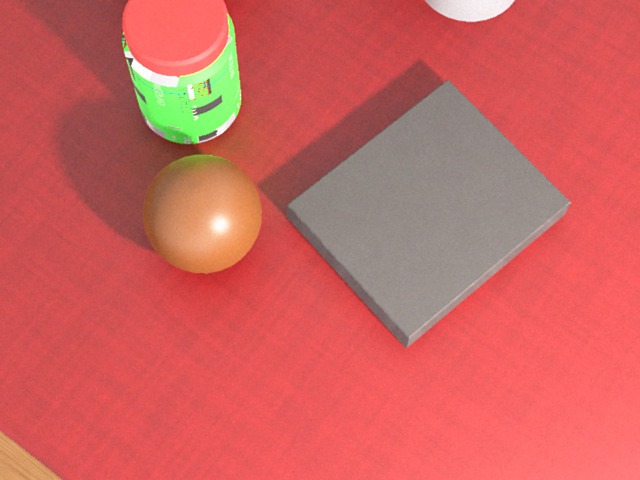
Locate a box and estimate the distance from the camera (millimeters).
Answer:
[427, 212], 680 millimeters

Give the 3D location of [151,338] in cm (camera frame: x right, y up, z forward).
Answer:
(-9.6, -5.6, 67.3)

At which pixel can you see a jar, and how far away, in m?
(183, 66), 0.629 m

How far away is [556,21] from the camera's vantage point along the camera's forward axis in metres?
0.75

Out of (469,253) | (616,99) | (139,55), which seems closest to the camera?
(139,55)

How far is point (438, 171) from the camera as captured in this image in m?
0.69

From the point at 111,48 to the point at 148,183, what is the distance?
0.10m

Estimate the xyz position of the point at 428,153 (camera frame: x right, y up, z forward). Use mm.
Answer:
(64, 51, 693)

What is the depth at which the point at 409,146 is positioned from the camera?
695 mm

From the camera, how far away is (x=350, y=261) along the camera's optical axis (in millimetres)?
669

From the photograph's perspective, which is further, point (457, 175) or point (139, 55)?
point (457, 175)

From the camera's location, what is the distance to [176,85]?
2.111ft

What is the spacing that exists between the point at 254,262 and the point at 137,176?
0.294 ft

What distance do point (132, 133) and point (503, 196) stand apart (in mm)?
226

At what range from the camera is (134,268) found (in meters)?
0.69

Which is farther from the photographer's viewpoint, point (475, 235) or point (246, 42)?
point (246, 42)

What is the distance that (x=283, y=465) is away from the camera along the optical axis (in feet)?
2.13

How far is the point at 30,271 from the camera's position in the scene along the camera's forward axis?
68.7 cm

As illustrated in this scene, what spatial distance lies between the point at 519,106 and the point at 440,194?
0.09m
